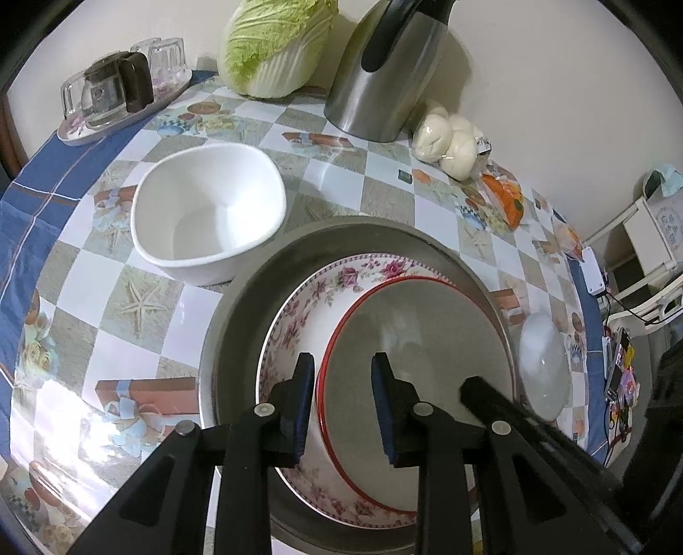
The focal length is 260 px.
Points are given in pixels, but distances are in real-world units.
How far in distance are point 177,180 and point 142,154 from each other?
133 mm

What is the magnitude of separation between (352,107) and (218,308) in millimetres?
320

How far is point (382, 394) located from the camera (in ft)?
0.296

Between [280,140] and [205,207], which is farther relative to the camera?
[280,140]

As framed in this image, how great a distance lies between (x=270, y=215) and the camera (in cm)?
17.2

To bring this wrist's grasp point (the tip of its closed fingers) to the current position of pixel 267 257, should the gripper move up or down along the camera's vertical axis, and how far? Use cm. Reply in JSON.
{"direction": "up", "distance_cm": 5.5}

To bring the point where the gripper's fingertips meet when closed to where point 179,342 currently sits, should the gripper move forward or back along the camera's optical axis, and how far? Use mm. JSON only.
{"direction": "forward", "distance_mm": 33}

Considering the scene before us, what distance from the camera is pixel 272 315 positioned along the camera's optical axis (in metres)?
0.134

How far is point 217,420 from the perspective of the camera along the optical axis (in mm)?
100

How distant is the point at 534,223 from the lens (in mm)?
405

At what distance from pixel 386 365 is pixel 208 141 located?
1.004ft

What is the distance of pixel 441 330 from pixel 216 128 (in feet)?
1.091

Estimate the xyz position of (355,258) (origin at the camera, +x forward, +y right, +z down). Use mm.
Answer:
(164, 9, -22)

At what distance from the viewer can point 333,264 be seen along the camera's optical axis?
0.509 ft

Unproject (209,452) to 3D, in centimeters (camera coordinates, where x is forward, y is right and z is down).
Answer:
(6.2, -4.0, 4.9)

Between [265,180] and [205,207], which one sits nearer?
[265,180]

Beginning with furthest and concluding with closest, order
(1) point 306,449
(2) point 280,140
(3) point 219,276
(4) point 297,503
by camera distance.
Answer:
(2) point 280,140 → (3) point 219,276 → (1) point 306,449 → (4) point 297,503

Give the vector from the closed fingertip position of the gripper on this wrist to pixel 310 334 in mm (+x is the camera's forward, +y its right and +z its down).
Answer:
(25, -17, -10)

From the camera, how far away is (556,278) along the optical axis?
0.356 meters

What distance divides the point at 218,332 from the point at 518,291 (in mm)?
352

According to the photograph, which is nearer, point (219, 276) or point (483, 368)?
point (483, 368)

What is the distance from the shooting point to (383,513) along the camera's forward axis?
0.370 ft

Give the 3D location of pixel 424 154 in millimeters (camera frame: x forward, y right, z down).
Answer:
(323, 119, -198)

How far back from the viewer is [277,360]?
13.3 cm

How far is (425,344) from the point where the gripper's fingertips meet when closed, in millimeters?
54

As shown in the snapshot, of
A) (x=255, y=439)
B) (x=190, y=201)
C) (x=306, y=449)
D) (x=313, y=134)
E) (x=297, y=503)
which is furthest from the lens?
(x=313, y=134)

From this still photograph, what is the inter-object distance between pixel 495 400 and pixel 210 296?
7.94 inches
